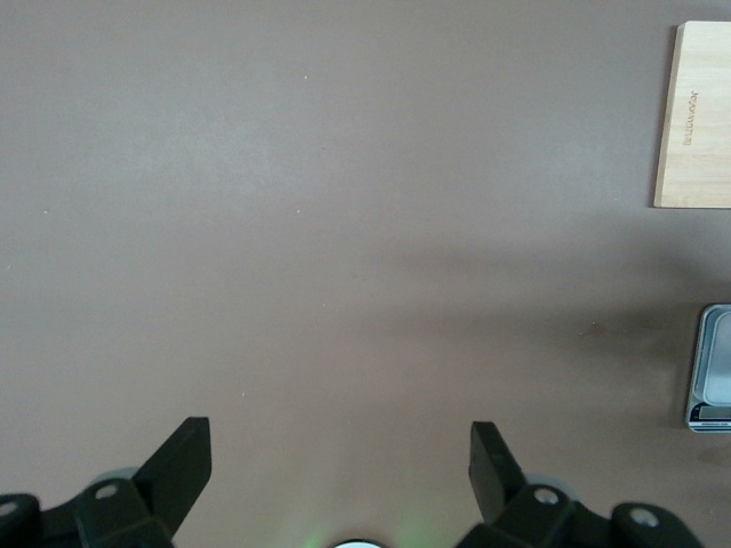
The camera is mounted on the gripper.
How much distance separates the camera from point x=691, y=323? 66.8 cm.
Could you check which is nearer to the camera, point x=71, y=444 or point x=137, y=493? Point x=137, y=493.
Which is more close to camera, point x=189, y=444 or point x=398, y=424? Point x=189, y=444.
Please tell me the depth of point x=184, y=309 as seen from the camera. 63.8 cm.
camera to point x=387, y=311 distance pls 64.9 cm.
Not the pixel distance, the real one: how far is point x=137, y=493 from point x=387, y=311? 54.2 cm.
